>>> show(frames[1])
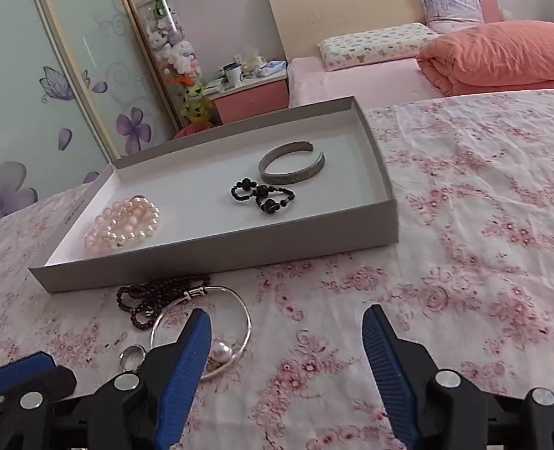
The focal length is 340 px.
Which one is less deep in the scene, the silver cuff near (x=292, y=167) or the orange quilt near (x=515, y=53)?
The silver cuff.

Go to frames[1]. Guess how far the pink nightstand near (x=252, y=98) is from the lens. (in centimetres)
189.9 centimeters.

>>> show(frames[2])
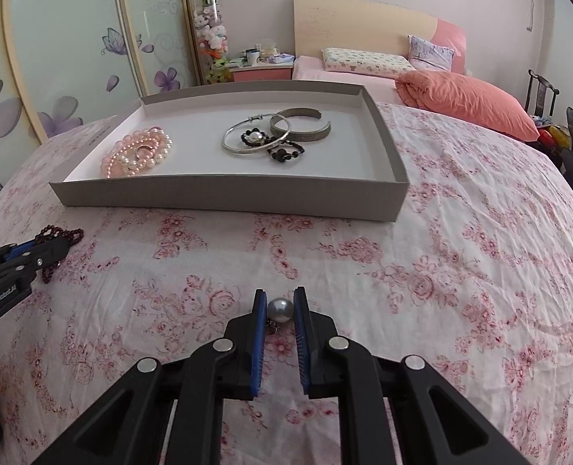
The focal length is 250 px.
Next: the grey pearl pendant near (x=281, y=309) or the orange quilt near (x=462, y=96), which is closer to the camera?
The grey pearl pendant.

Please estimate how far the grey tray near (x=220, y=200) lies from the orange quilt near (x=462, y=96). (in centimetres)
113.0 centimeters.

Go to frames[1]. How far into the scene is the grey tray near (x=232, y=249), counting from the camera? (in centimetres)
22.2 centimeters.

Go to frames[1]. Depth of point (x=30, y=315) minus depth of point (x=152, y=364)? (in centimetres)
17.9 centimeters.

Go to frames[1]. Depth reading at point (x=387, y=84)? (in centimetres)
130.4 centimeters.

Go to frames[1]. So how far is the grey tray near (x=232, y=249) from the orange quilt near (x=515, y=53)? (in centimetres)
114.8 centimeters.

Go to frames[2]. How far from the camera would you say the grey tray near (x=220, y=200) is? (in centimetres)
16.3 centimeters.

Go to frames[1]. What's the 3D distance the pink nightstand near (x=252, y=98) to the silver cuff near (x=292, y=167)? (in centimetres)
172.3 centimeters.

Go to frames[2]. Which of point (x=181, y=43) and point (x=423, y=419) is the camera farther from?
Point (x=181, y=43).

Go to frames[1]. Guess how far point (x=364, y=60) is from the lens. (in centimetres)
156.6 centimeters.

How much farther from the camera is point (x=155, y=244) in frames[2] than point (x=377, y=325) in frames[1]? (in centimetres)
5.3 centimeters.

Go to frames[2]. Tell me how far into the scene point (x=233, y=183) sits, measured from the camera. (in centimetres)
14.9 centimeters.

